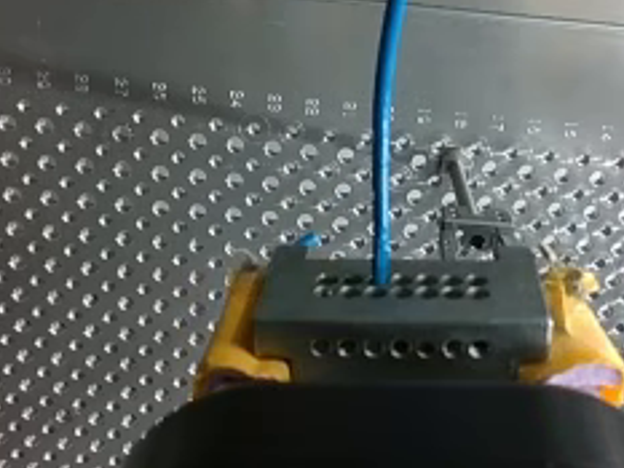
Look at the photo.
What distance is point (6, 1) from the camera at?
Its depth is about 458 millimetres.
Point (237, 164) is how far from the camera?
Looks like 477 millimetres.
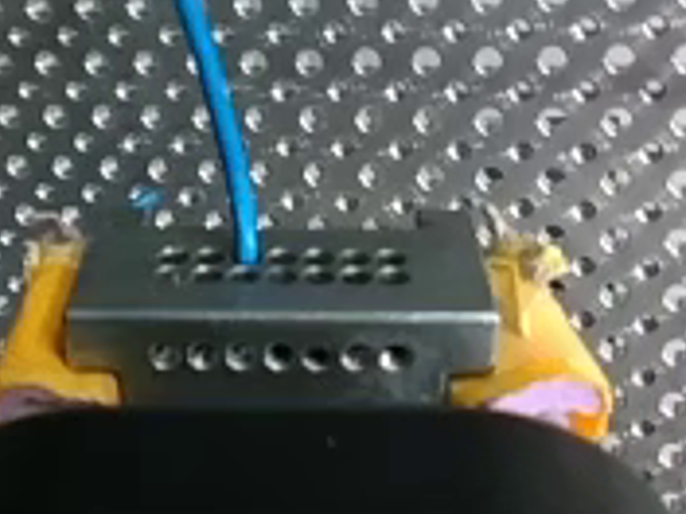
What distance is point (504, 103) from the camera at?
Its depth is about 378 millimetres.
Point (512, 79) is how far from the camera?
Looks like 375 millimetres.
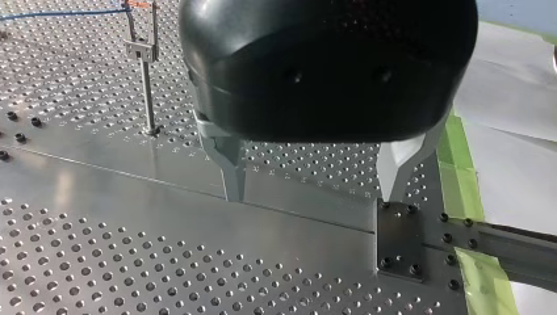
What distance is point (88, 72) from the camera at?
Its depth is about 564 millimetres.
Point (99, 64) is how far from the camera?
Looks like 579 millimetres.
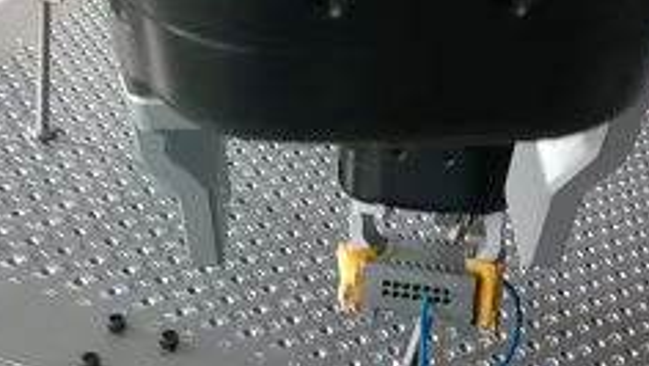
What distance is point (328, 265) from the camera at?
Its depth is about 525 millimetres.
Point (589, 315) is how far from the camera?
Looks like 536 millimetres.
